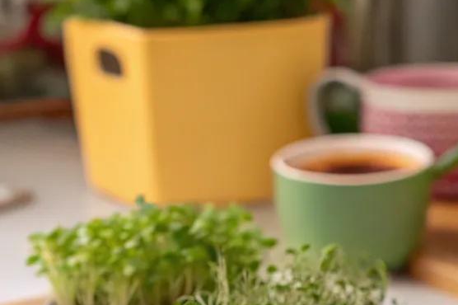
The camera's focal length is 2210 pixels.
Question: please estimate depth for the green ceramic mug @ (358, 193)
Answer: ~1.18 m

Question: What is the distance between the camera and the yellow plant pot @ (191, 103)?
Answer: ~1.31 m

